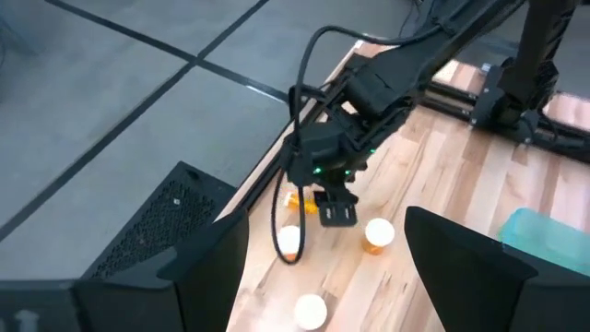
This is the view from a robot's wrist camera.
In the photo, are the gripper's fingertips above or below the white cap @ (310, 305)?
above
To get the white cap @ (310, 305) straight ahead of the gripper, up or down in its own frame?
down
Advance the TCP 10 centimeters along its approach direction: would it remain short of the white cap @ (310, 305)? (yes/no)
yes
